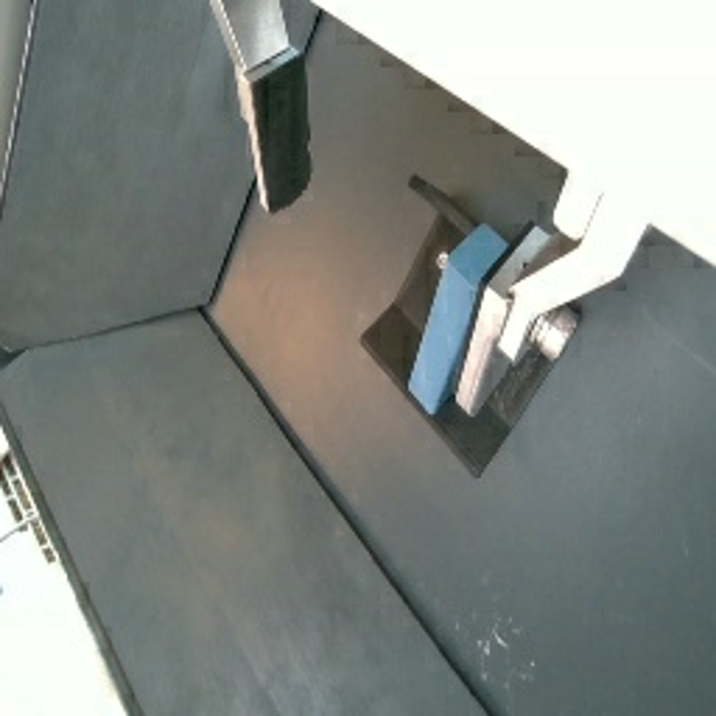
(1) in the picture how much farther away the surface at (x=82, y=678) is than the surface at (x=462, y=306)
(A) 44 cm
(B) 23 cm
Solution: (A)
(2) The surface at (x=247, y=613) to the surface at (x=479, y=577), how far?
(A) 34 cm
(B) 60 cm
(C) 20 cm
(D) 11 cm
Solution: (C)
(3) Please tell me the depth of the surface at (x=247, y=613) as seen from the camera.
(A) 65 cm
(B) 37 cm
Solution: (B)
